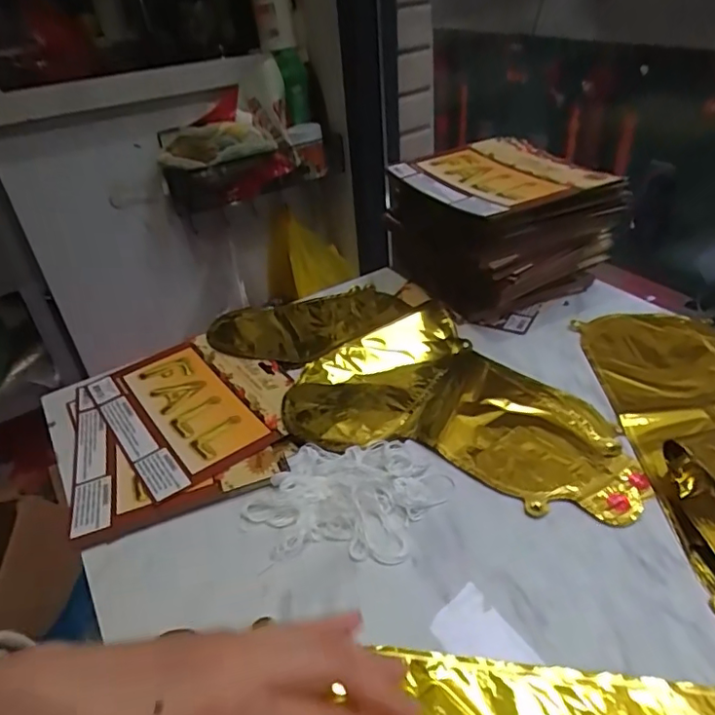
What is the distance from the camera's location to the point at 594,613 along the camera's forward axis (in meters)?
0.34

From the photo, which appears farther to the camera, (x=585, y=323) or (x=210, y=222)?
(x=210, y=222)

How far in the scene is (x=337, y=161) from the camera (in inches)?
39.93

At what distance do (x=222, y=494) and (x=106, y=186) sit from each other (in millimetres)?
767

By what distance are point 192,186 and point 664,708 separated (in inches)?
37.49

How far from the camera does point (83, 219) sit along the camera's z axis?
1033 millimetres

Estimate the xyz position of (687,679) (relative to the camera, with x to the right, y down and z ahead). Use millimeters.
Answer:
(183, 179, 306)

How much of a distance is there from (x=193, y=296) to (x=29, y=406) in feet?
1.26

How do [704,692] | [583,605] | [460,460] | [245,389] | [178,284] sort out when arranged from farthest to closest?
[178,284], [245,389], [460,460], [583,605], [704,692]

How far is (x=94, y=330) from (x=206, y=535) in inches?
37.43

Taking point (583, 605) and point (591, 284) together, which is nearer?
point (583, 605)

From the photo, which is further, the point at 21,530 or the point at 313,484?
the point at 21,530

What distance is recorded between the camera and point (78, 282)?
1133 millimetres

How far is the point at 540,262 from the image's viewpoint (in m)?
0.56

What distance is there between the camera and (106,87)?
0.88 metres

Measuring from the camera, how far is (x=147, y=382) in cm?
54.5

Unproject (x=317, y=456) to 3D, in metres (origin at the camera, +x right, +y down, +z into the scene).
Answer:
(-0.033, 0.081, 0.449)

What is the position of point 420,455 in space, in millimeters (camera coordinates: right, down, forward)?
(51, 79, 446)

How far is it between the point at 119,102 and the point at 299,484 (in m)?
0.79

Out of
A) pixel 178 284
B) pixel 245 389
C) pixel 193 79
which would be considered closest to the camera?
pixel 245 389

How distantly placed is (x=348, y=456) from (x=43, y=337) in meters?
0.90

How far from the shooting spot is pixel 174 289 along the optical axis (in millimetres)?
1170

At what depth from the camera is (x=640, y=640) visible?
32.4 centimetres
